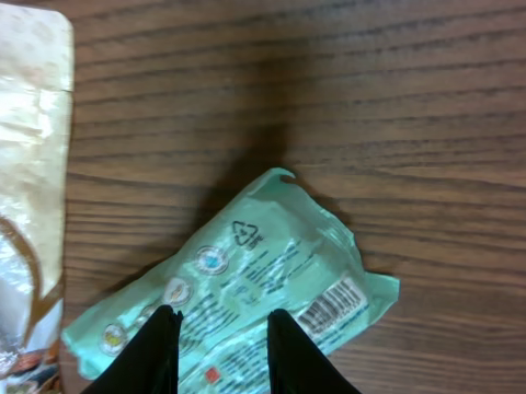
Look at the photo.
1. Tell me if the packet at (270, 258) is on the left or right side of the fingertips as seen in the image.
right
2. Is the direct distance between the barcode and the gripper's fingertips over 3.8 centimeters? (yes/no)
yes
